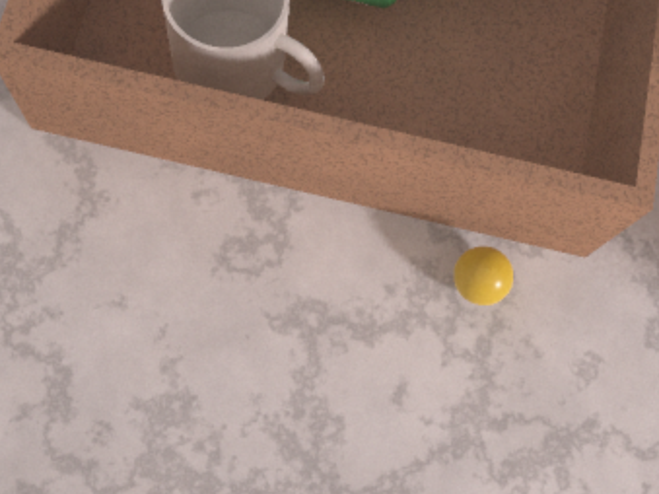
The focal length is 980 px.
how far apart the mug at (232, 12) and the ball at (483, 275)
The ball at (483, 275) lies at a distance from the mug at (232, 12) of about 0.265 metres.
How far away does the mug at (232, 12) sit from the point where this was shot?
The picture puts the mug at (232, 12) at a depth of 0.708 metres.
Calculate the distance from pixel (10, 2) to pixel (203, 80).
From pixel (10, 2) to pixel (203, 80) it is 0.134 metres.
